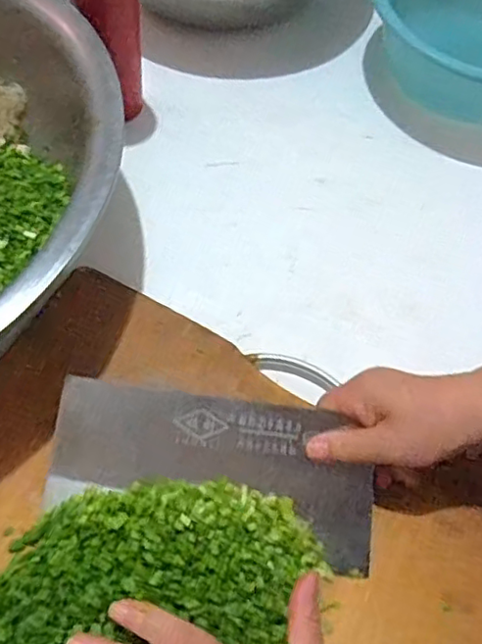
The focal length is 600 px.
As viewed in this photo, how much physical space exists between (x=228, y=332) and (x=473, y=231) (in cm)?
28.2

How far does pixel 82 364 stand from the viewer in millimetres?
486

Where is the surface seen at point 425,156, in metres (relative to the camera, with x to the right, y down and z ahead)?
(0.198, -0.179, 0.647)

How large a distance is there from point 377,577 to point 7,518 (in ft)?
0.841

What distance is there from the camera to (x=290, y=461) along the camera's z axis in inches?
17.39

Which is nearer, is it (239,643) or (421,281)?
(239,643)

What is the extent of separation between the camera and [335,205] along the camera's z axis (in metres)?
0.615

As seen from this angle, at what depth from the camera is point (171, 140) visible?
24.74 inches

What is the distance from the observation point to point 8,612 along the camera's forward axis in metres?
0.379

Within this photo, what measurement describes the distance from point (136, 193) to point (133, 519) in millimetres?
322

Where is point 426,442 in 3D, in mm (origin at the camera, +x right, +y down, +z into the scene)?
(117, 75, 402)

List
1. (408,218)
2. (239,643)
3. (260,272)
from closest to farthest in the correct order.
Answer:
(239,643)
(260,272)
(408,218)

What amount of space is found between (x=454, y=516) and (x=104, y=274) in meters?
0.332

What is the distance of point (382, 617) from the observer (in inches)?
16.78

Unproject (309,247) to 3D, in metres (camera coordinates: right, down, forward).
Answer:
(0.066, -0.074, 0.589)

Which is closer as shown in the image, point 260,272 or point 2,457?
point 2,457

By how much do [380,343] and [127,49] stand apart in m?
0.384

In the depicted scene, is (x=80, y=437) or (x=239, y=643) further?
(x=80, y=437)

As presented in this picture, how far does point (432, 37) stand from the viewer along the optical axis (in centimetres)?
76.4

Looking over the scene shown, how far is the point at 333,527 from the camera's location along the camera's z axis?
43.9 centimetres

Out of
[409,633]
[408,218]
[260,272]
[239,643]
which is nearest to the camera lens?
[239,643]

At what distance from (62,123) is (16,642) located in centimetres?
43.6

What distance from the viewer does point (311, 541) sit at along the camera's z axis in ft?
1.398
